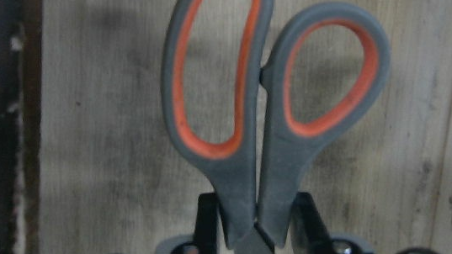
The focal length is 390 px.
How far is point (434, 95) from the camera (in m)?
0.174
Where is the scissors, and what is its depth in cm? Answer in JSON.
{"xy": [254, 225], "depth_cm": 14.4}
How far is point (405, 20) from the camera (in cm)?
19.4
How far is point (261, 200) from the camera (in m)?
0.143
